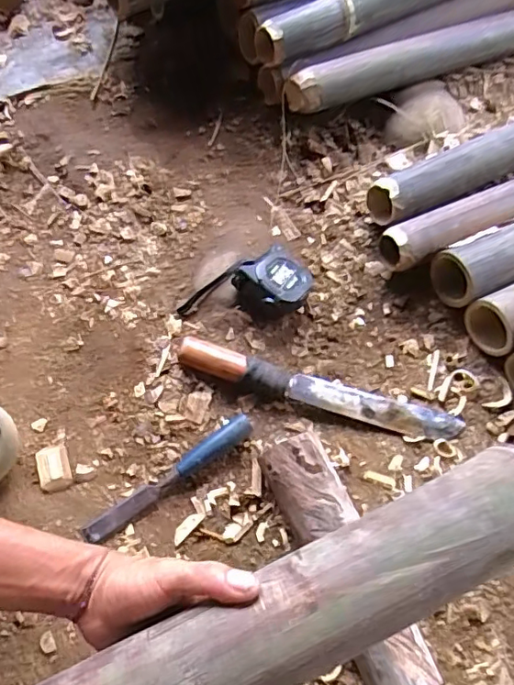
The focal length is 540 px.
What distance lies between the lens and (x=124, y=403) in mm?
638

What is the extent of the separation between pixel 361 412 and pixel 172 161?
443mm

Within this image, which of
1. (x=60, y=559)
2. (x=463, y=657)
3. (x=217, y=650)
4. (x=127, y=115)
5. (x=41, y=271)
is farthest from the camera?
(x=127, y=115)

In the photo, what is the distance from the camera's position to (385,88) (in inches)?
33.74

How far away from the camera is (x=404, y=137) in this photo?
0.846 metres

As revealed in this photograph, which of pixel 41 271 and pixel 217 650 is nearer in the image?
pixel 217 650

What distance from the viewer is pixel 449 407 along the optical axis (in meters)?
0.690

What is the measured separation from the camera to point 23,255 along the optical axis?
2.323ft

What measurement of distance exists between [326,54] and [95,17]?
377 millimetres

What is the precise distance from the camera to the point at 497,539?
1.121ft

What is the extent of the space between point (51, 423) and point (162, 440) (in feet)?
0.445

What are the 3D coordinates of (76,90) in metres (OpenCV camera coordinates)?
(-0.275, -0.370, 0.803)

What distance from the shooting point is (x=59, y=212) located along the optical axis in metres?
0.740

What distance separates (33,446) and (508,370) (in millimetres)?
570

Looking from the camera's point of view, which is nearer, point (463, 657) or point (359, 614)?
point (359, 614)

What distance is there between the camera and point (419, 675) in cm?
51.3

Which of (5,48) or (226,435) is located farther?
(5,48)

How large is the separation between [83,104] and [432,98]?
510 mm

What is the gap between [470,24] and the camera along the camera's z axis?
893 mm

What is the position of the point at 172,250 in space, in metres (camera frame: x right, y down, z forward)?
(-0.123, -0.121, 0.741)

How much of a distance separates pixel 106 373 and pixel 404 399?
36.7 centimetres

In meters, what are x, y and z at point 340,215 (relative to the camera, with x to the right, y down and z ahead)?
(0.107, -0.172, 0.794)

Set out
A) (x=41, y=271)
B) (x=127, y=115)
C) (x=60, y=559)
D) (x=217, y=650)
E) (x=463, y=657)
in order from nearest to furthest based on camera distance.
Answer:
(x=217, y=650)
(x=60, y=559)
(x=463, y=657)
(x=41, y=271)
(x=127, y=115)
